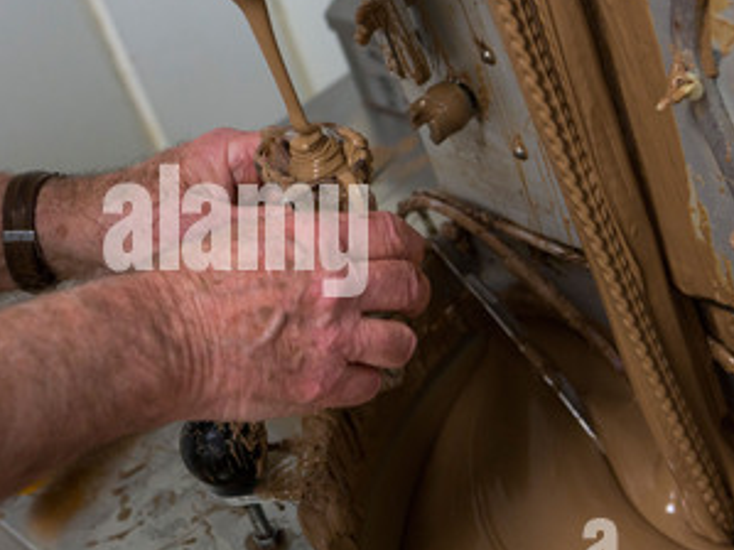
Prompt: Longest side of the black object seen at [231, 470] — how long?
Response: approximately 7.1cm

